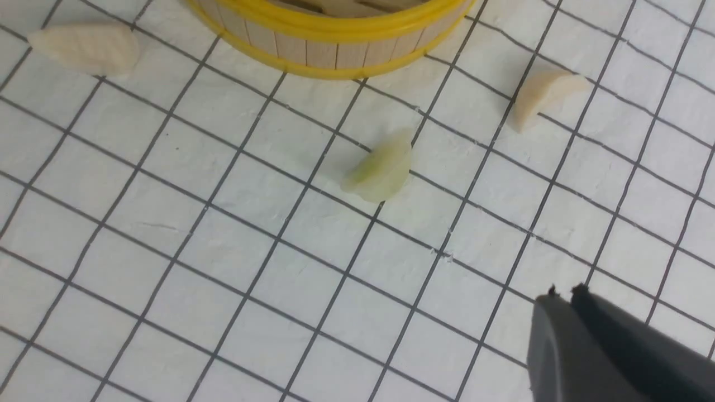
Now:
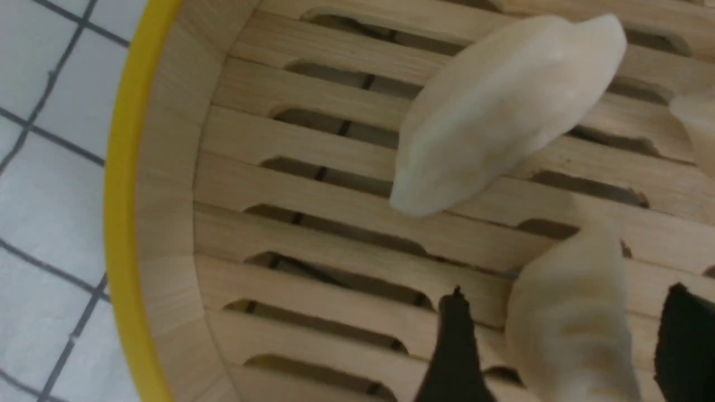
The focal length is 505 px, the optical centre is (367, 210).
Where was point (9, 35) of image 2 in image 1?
out of view
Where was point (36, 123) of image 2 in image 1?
out of view
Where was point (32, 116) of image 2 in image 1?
out of view
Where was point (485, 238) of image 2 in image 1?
out of view
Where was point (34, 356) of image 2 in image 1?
out of view
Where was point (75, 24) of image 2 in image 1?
out of view
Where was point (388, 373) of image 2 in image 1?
out of view
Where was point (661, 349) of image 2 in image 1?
on the gripper
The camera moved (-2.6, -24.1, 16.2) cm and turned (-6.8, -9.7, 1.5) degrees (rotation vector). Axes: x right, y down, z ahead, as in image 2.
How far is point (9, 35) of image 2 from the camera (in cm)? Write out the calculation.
Match in image 1: out of view, so can't triangulate
Estimated depth ~ 17.6 cm
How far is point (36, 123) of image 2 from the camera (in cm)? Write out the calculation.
Match in image 1: out of view, so can't triangulate
Estimated depth ~ 17.5 cm
